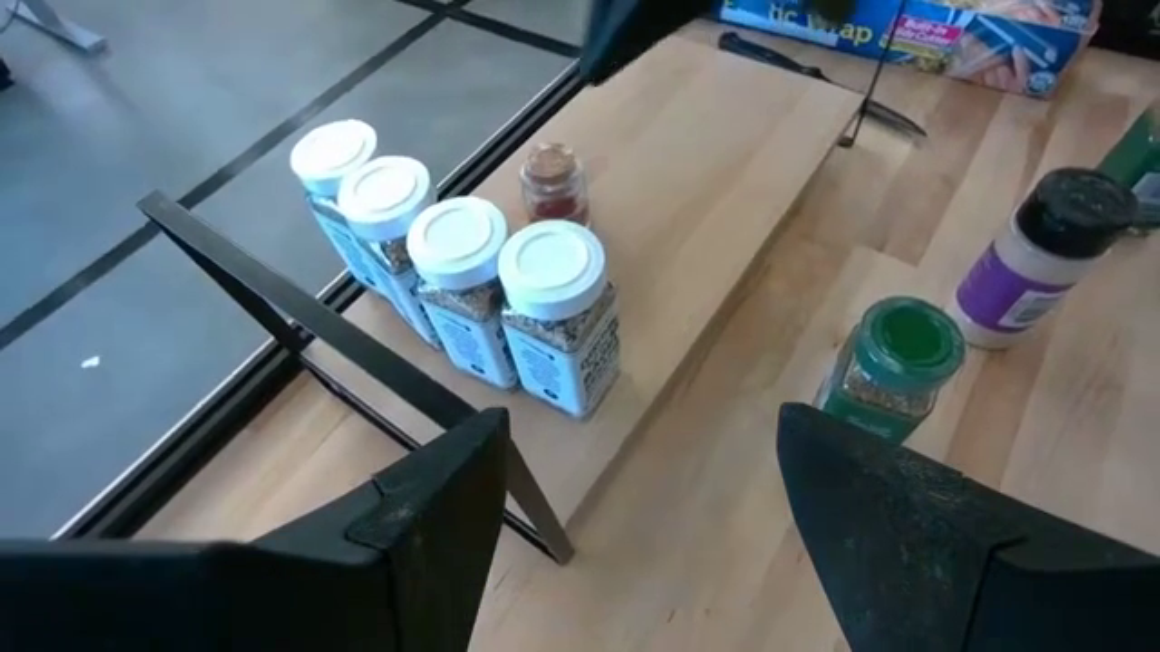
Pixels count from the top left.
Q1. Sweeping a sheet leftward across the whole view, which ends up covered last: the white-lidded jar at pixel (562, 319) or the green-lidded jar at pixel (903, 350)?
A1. The white-lidded jar.

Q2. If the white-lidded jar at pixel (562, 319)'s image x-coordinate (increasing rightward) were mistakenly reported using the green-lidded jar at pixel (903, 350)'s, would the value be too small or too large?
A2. Too large.

